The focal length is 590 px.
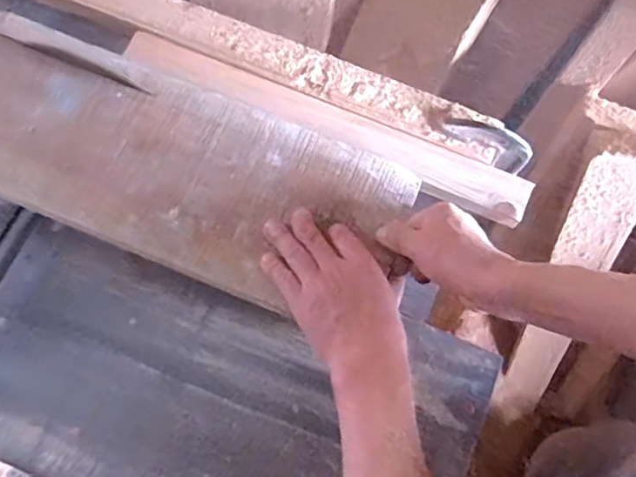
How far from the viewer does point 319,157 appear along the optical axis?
1.915 feet

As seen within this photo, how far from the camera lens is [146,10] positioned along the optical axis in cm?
63.2

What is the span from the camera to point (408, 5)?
81.3 centimetres

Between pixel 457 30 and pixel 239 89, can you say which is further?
pixel 457 30

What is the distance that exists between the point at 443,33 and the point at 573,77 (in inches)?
8.29

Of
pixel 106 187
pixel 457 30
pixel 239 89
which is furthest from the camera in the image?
pixel 457 30

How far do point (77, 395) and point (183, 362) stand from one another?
0.099 meters

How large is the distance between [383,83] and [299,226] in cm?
18.7

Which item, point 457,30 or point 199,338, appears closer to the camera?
point 199,338

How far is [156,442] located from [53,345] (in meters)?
0.135

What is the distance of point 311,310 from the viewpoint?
504 mm

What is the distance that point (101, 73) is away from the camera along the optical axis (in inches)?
23.65

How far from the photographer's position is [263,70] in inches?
24.54

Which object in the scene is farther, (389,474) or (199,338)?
(199,338)

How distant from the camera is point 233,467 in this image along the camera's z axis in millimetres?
569

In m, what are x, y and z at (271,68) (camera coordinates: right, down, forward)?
(-0.050, -0.183, 0.622)

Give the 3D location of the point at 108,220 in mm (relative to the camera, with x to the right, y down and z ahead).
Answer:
(-194, -18, 563)

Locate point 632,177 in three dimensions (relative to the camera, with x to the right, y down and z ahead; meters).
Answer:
(0.365, -0.071, 0.664)

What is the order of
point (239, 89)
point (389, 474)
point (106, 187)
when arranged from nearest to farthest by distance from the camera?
point (389, 474), point (106, 187), point (239, 89)

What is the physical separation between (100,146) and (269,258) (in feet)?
0.650

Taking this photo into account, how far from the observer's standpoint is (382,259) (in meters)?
0.567

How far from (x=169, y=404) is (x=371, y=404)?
242mm

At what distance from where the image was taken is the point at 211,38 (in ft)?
2.071
